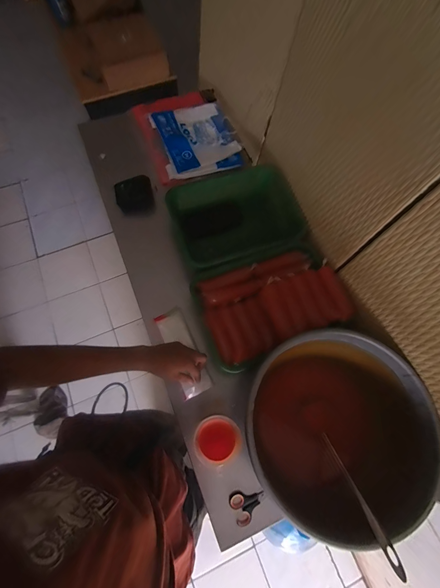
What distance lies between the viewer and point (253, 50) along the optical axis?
3.602ft

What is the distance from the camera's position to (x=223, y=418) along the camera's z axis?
1.889 feet

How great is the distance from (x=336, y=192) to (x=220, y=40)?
92.3 cm

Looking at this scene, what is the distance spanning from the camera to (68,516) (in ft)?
0.854

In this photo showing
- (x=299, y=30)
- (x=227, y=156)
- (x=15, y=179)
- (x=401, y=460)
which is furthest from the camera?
(x=15, y=179)

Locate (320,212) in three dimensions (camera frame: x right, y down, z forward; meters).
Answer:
(0.258, -0.208, 0.698)

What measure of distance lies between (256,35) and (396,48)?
907 millimetres

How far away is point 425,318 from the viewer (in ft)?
1.645

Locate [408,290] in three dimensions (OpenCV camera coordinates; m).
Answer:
(0.357, -0.006, 0.517)

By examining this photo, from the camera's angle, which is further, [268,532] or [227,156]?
[268,532]

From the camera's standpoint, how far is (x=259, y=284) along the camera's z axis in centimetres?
70.7

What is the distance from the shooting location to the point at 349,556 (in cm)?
125.2

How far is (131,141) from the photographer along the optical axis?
93.2 cm

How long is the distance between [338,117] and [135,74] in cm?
99.9

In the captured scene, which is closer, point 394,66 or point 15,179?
point 394,66

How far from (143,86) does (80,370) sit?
48.77 inches

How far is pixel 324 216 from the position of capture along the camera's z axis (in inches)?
27.12

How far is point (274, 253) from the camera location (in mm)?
728

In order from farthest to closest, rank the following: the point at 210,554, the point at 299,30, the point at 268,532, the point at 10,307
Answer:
1. the point at 10,307
2. the point at 210,554
3. the point at 268,532
4. the point at 299,30

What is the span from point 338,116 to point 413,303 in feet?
1.356

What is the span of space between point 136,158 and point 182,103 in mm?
305

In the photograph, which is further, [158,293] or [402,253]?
[158,293]

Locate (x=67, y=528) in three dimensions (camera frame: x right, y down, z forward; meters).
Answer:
(-0.137, 0.211, 0.246)
